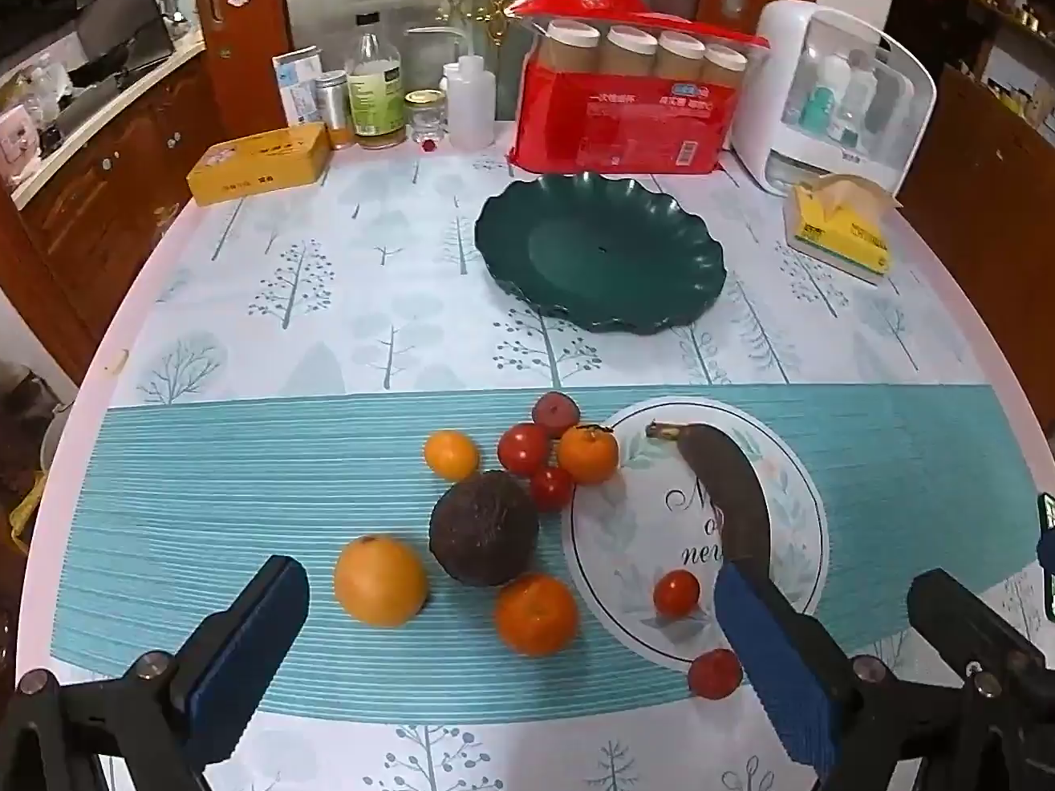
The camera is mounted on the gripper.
Sweeping sideways from the photo's centre, which direction gets you to the edge without ever passing the banana, right or left? Left.
With pixel x increasing to the right, is the image centre's x minus the banana's x-coordinate negative or positive? Negative.
